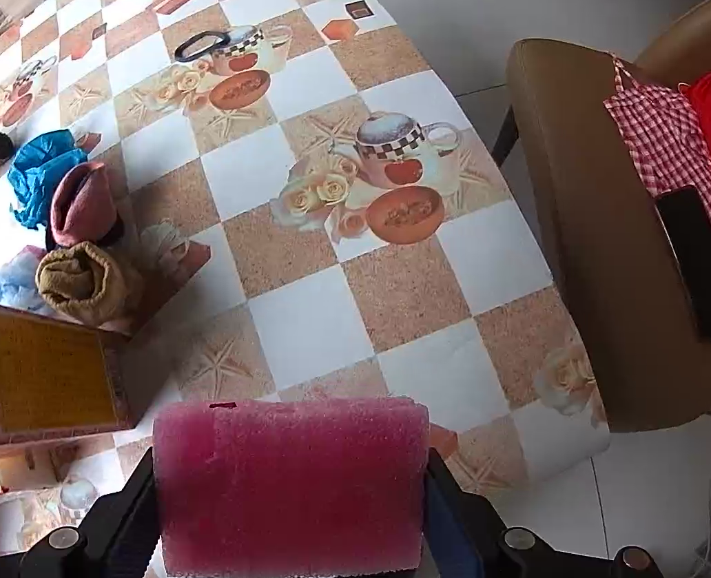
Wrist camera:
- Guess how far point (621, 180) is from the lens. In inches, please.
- 15.5 in
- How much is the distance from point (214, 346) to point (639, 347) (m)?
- 0.394 m
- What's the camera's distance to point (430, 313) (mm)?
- 263 mm
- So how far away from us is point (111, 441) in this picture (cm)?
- 25.7 cm
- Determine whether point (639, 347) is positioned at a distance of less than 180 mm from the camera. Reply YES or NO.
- NO
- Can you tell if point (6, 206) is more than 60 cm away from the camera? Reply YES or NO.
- NO
